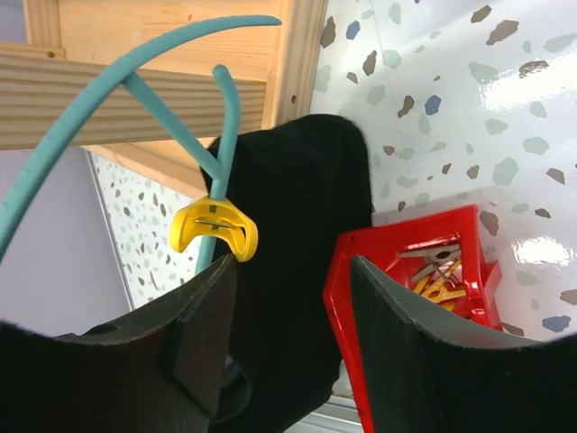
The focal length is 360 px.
The yellow peg seen at x=214, y=231 is at a depth of 16.2 centimetres.
The segment joining the yellow peg seen at x=214, y=231 and the black underwear seen at x=293, y=216 has a length of 11.2 centimetres.
The picture puts the black underwear seen at x=293, y=216 at a depth of 26.8 centimetres.
From where the picture was taken, point x=359, y=40 is about 31.2 centimetres away.
Point x=222, y=337 sits 12.2 centimetres from the camera.
